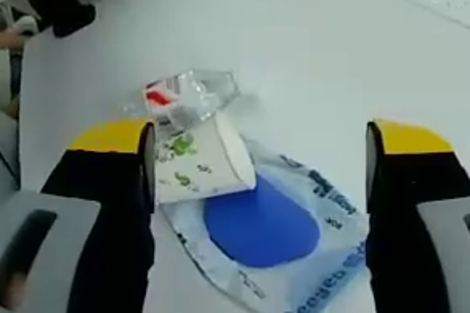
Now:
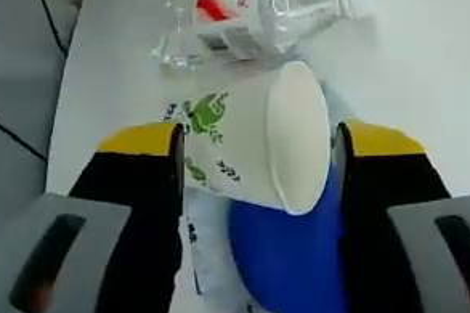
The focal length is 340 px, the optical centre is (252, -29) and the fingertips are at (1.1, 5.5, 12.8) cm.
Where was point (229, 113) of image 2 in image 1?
[197, 139]
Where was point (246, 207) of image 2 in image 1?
[217, 202]
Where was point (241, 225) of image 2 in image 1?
[214, 222]
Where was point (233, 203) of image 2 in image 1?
[206, 202]
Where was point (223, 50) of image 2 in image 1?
[167, 124]
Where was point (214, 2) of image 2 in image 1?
[159, 94]
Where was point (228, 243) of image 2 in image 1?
[209, 236]
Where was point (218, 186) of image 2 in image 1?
[198, 185]
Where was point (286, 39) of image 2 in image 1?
[207, 111]
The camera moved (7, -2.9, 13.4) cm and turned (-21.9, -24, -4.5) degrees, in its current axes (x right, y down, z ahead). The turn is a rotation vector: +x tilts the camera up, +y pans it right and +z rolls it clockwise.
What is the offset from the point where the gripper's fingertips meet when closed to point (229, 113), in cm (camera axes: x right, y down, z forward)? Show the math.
Match in image 1: (197, 139)
Lens distortion: too large to triangulate
Depth ≈ 13.8 cm
Right of the camera ≈ -1.0 cm
Down from the camera ≈ 6.2 cm
Offset = (right, down, depth) - fingertips = (-1.0, 6.2, 13.8) - (1.1, 5.5, 12.8) = (-2.1, 0.7, 1.0) cm
Would the fingertips close on that exact spot? maybe
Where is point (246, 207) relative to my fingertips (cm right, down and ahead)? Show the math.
Match in image 1: (217, 202)
Lens distortion: too large to triangulate
Depth ≈ 15.8 cm
Right of the camera ≈ -0.4 cm
Down from the camera ≈ 13.4 cm
Offset = (right, down, depth) - fingertips = (-0.4, 13.4, 15.8) - (1.1, 5.5, 12.8) = (-1.5, 7.9, 3.0) cm
Would the fingertips close on that exact spot? no
